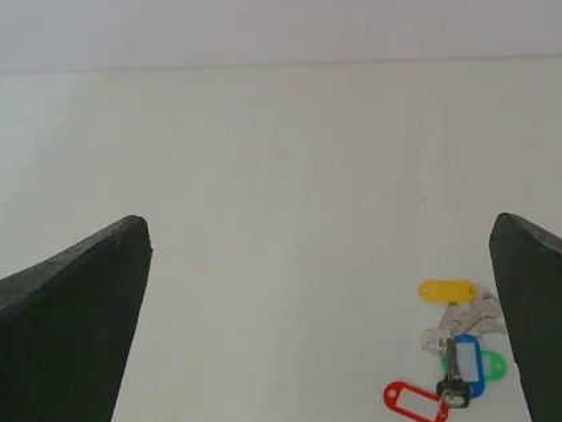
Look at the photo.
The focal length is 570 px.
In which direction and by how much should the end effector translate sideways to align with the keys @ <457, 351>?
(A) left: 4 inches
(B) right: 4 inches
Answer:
B
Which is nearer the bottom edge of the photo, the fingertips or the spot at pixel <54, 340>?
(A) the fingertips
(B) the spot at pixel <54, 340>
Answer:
B
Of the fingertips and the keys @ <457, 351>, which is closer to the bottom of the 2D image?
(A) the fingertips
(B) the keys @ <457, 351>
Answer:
B
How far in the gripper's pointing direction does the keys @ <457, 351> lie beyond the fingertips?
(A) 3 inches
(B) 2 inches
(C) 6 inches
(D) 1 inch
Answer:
A
